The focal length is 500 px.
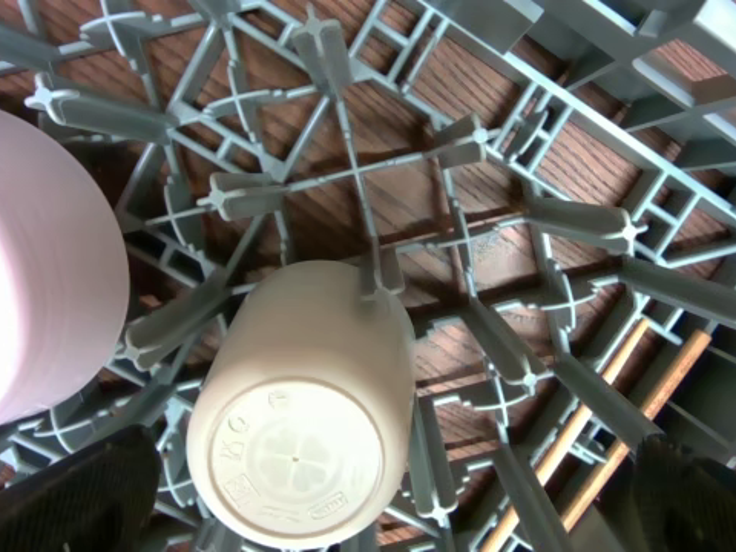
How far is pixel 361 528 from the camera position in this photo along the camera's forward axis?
0.130 m

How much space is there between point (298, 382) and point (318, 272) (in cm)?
6.9

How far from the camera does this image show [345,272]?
0.619 feet

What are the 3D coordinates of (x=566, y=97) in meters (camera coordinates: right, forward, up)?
(0.083, 0.203, 0.075)

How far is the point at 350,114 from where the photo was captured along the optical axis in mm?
221

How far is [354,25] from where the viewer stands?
214 mm

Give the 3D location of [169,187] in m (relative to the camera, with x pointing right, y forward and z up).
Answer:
(-0.078, 0.200, 0.035)

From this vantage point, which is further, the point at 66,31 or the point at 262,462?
the point at 66,31

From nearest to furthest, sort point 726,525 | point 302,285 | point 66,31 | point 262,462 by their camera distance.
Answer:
1. point 726,525
2. point 262,462
3. point 302,285
4. point 66,31

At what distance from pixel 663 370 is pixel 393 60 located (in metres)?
0.188

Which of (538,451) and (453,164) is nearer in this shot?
(453,164)

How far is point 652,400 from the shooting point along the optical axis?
22.3 centimetres

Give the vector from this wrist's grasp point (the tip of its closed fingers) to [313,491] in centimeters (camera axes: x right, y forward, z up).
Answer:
(-1.9, 3.1, -2.0)

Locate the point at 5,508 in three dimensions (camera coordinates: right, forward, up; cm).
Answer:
(-4.5, 6.5, -2.9)

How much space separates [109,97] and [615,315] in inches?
8.78

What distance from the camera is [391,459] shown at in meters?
0.125

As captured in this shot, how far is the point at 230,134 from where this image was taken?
208 millimetres

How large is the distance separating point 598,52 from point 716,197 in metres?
0.090

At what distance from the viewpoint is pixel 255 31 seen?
0.201 metres

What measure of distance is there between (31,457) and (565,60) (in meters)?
0.302

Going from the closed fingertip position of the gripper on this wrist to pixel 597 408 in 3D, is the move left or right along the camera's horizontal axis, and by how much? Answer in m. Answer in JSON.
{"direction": "right", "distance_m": 0.084}

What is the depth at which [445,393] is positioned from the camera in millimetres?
239

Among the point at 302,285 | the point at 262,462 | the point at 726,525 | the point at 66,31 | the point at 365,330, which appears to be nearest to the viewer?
the point at 726,525

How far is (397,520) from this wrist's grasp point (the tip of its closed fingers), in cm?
18.5

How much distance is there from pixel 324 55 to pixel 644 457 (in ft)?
0.411

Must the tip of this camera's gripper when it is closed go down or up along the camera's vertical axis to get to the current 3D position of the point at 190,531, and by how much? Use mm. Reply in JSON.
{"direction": "down", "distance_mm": 89}
